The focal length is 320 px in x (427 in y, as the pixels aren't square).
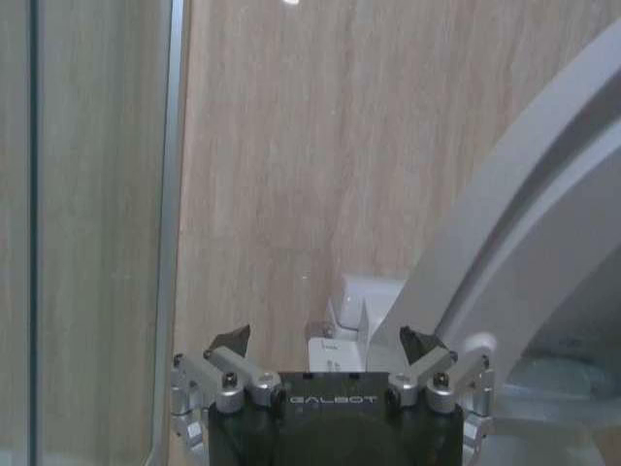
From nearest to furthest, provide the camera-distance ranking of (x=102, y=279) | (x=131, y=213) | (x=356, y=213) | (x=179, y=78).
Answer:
(x=102, y=279), (x=131, y=213), (x=179, y=78), (x=356, y=213)

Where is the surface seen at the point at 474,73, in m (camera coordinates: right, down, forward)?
(0.379, -0.288, 0.730)

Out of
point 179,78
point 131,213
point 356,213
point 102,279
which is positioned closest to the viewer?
point 102,279

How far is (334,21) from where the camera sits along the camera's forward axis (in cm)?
70.5

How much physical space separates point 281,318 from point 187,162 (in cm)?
35.2

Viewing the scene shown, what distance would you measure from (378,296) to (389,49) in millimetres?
427

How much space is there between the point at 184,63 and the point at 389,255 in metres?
0.574

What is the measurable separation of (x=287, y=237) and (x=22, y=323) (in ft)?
1.638

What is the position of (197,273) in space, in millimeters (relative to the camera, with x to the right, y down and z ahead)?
(-273, 63, 740)

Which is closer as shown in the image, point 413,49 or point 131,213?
point 131,213

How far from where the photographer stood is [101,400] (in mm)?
522

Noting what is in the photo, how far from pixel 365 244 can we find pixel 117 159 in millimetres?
530

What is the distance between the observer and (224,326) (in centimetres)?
74.8

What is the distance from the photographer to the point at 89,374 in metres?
0.471

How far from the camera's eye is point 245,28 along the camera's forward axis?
0.697 metres

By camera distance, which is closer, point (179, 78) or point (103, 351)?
point (103, 351)

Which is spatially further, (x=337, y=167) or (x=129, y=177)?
(x=337, y=167)

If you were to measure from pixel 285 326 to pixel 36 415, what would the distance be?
0.486 metres

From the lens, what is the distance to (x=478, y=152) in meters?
0.759

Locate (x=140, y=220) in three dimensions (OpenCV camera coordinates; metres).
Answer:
(-0.329, -0.024, 0.595)

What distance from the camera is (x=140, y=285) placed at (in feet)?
2.040

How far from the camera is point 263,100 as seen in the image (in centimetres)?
71.6

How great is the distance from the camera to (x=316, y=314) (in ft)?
2.561
